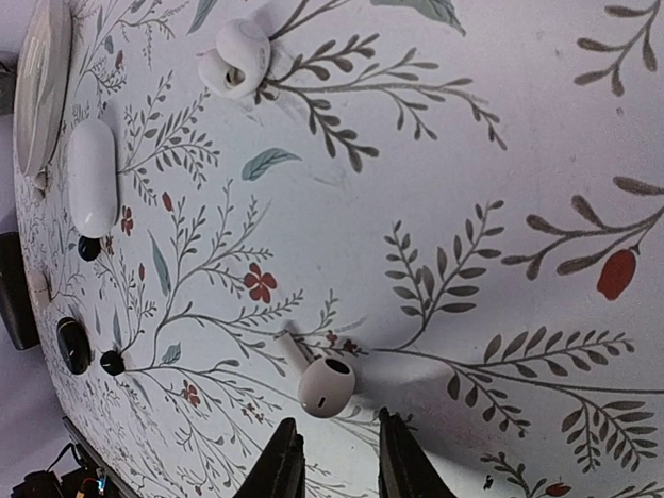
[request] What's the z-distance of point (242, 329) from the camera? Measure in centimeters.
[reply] 12.7
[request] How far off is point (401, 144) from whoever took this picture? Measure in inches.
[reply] 3.2
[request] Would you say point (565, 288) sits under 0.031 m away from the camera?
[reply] no
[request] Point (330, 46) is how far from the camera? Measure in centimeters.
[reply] 8.8
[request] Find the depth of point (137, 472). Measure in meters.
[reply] 0.272
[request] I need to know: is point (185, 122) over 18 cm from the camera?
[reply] no
